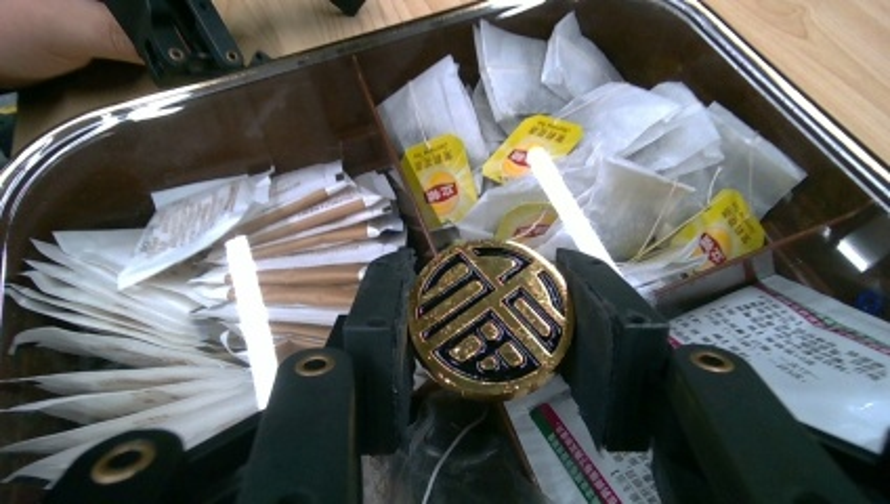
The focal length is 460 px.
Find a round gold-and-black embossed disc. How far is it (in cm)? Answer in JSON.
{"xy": [490, 318], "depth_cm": 8.5}
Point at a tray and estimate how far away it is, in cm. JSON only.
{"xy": [72, 148], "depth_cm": 15.6}
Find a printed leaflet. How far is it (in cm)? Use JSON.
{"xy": [798, 347], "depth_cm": 12.9}
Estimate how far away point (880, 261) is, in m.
0.135
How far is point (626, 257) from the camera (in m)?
0.144
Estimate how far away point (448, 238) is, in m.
0.151
